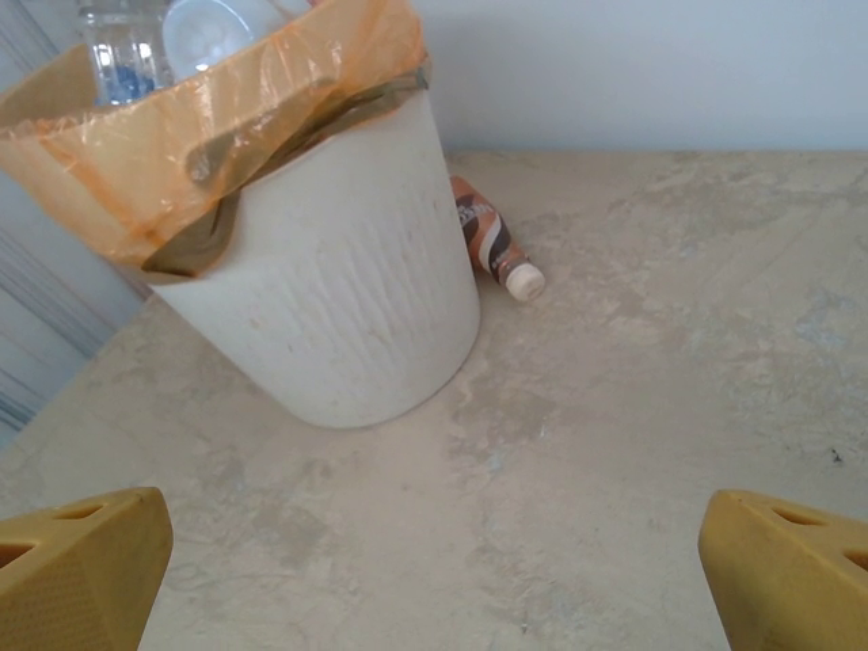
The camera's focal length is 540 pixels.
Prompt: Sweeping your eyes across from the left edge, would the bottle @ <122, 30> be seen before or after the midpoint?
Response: before

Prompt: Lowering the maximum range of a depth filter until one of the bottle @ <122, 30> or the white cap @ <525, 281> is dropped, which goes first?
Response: the white cap

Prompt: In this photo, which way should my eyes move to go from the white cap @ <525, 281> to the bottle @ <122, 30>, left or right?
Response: left

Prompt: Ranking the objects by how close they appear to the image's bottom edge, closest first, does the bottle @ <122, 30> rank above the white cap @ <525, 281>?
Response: no

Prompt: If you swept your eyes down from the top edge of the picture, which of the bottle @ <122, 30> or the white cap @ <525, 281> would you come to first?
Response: the bottle

